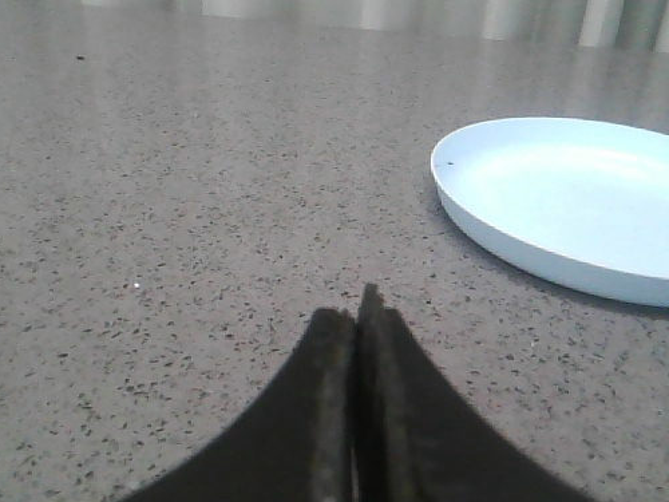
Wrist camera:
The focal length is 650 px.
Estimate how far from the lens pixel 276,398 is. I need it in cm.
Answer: approximately 8.7 centimetres
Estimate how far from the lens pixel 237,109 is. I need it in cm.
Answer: approximately 45.1 centimetres
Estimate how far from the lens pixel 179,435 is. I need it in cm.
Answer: approximately 19.7 centimetres
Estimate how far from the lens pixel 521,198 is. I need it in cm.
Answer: approximately 34.9 centimetres
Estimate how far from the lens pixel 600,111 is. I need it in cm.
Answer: approximately 49.6 centimetres
